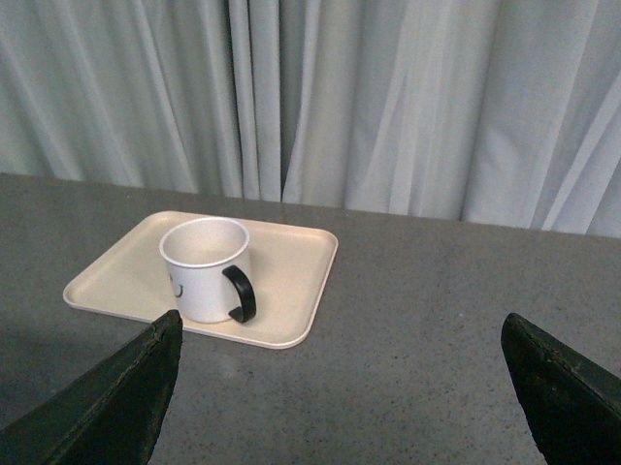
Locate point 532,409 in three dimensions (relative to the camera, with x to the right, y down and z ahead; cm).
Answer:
(5.0, 3.9, 8.7)

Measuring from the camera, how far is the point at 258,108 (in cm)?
59.2

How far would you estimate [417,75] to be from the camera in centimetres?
49.4

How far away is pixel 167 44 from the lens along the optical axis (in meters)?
0.580

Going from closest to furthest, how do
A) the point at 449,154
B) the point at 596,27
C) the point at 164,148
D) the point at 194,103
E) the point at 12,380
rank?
the point at 12,380 → the point at 596,27 → the point at 449,154 → the point at 194,103 → the point at 164,148

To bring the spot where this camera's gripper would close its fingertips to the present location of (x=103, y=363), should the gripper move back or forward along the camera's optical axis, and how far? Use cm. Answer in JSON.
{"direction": "back", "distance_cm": 2.4}

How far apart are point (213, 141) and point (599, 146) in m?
0.558

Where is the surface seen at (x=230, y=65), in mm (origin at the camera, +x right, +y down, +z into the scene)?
(-120, -256, 572)

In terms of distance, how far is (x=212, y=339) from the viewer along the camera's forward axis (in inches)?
16.10

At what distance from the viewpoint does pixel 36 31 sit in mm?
638

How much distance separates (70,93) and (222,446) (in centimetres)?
67.0

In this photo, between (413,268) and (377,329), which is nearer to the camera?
(377,329)

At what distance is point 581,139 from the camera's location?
1.563ft

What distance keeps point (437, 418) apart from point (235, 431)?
0.566ft

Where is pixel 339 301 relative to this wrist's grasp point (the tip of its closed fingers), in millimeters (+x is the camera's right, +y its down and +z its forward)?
(26, 54, 358)

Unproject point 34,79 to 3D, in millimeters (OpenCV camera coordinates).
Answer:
(-482, -275, 668)

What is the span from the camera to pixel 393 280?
49.2 cm

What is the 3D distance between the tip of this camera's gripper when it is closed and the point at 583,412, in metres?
0.053

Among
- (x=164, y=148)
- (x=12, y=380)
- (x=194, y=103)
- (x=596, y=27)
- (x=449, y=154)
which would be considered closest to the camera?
(x=12, y=380)

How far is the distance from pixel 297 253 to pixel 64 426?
1.585 ft

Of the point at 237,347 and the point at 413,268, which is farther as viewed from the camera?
the point at 413,268

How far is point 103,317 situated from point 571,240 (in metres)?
0.641

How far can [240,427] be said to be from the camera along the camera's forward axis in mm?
325

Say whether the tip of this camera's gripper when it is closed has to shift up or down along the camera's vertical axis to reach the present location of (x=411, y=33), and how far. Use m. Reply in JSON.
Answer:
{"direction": "up", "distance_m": 0.270}

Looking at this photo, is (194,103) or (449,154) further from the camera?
(194,103)

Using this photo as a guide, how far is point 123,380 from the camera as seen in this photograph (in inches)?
2.85

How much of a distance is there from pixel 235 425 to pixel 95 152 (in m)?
0.631
